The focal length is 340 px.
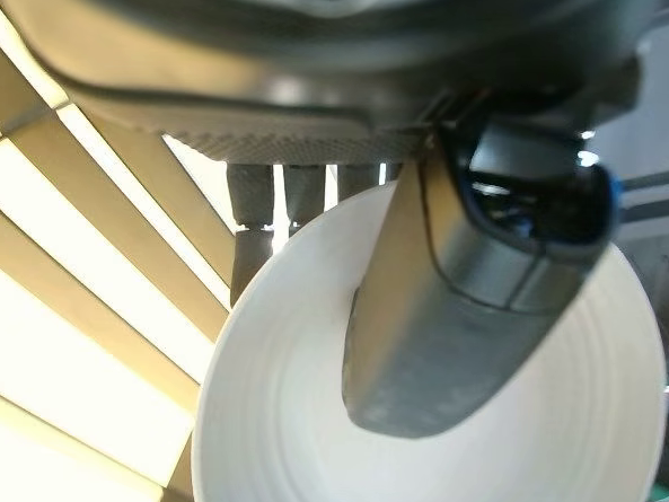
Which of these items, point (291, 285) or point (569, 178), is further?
point (291, 285)

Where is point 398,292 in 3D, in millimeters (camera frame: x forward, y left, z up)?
(69, -13, -9)

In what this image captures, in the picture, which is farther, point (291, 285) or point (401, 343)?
point (291, 285)

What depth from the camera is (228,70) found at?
5.1cm

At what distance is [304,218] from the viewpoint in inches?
4.92

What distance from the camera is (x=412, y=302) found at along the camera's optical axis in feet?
0.209

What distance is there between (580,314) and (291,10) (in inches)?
5.48

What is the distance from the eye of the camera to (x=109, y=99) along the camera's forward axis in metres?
0.057

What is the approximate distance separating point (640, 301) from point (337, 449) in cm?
12.5

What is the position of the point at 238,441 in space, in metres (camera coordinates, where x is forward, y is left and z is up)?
(0.107, 0.030, -0.060)

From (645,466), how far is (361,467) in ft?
0.337

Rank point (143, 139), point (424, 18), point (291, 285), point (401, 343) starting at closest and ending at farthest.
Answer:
1. point (424, 18)
2. point (401, 343)
3. point (291, 285)
4. point (143, 139)

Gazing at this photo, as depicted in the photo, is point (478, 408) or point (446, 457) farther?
point (446, 457)

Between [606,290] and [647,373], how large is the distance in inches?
1.51

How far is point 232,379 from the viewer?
104mm

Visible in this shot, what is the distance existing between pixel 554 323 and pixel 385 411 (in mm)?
51

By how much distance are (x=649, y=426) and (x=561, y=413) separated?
29 mm

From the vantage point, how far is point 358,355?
0.093m

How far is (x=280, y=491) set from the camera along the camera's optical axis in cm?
11.6

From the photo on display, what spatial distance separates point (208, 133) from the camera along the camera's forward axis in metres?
0.066

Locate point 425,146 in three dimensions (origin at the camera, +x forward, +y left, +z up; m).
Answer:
(0.058, -0.015, 0.018)

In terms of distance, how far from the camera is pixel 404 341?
0.226 feet

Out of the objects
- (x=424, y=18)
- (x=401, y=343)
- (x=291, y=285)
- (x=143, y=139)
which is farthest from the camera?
(x=143, y=139)
